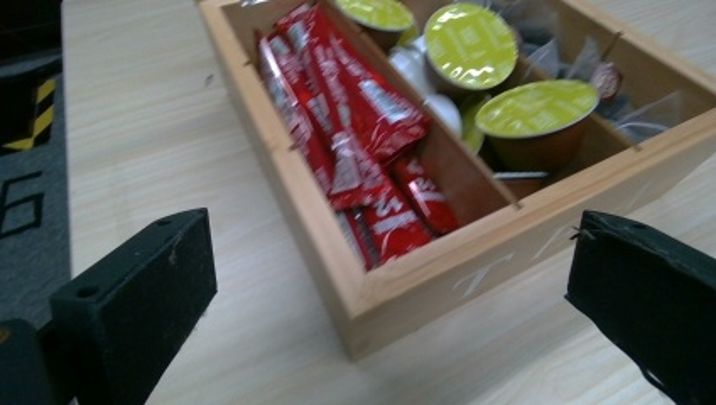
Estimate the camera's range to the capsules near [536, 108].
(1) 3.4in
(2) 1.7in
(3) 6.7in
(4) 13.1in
(3) 6.7in
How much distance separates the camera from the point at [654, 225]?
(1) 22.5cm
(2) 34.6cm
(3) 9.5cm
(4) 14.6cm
(1) 22.5cm
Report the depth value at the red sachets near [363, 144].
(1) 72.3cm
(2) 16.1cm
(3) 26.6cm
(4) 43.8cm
(2) 16.1cm
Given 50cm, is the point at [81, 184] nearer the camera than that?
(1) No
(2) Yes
(2) Yes
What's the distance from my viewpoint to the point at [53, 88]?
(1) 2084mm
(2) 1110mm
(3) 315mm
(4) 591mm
(2) 1110mm
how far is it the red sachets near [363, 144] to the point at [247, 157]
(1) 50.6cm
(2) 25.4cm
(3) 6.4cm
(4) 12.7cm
(4) 12.7cm
